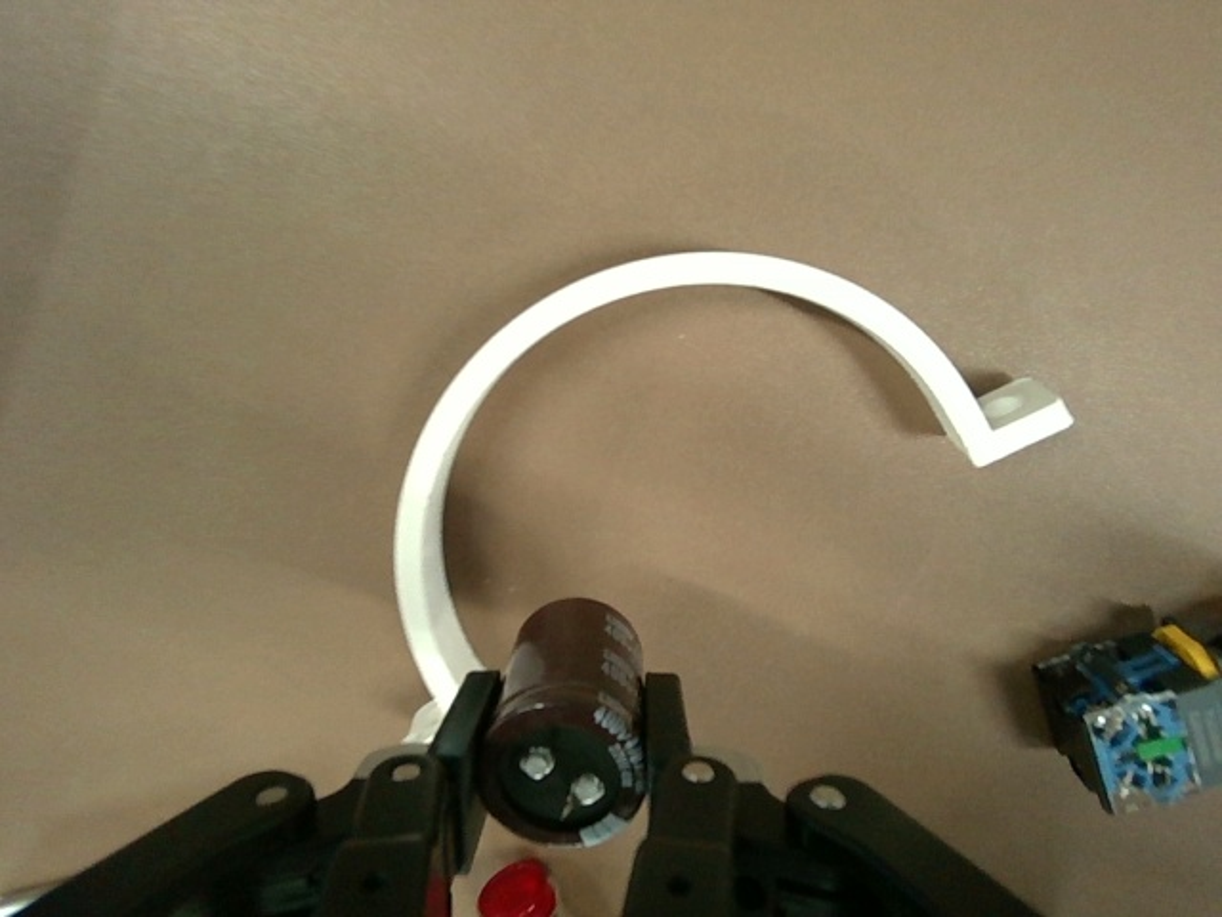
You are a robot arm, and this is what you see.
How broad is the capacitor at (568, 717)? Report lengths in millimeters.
27 millimeters.
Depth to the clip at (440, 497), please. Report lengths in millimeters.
192 millimeters.
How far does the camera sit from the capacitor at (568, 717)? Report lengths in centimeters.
12.4 centimeters.
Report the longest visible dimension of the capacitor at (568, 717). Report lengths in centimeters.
5.0 centimeters.
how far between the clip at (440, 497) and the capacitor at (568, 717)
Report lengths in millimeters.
85 millimeters.
